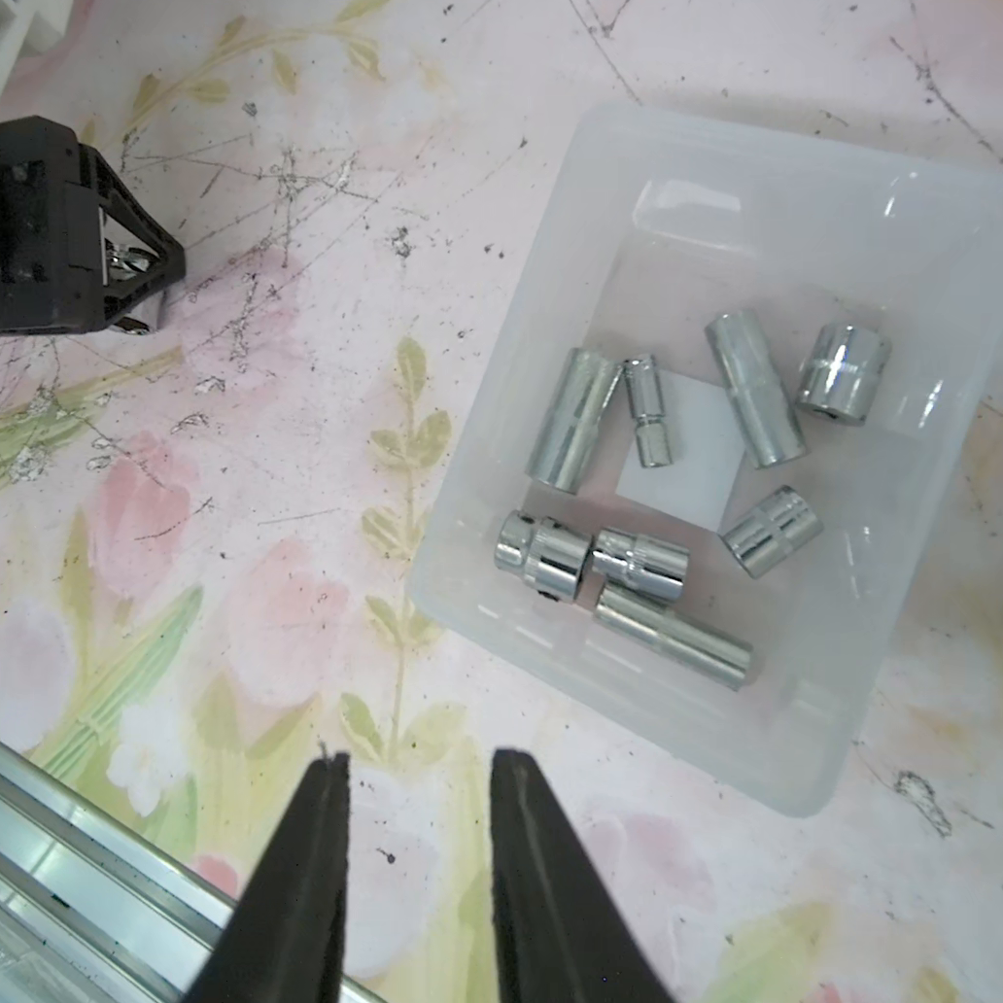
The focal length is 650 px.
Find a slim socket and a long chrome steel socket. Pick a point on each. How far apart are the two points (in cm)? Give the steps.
Slim socket: at (586, 388), depth ~ 23.1 cm
Long chrome steel socket: at (631, 614), depth ~ 21.6 cm
Difference across the image ~ 7.1 cm
Depth difference = 23.1 - 21.6 = 1.5 cm
Total distance = sqrt(difference across the image**2 + depth difference**2) = sqrt(7.1**2 + 1.5**2) = 7.3 cm
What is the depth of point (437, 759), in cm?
24.9
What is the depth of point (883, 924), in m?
0.196
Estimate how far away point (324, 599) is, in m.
0.275
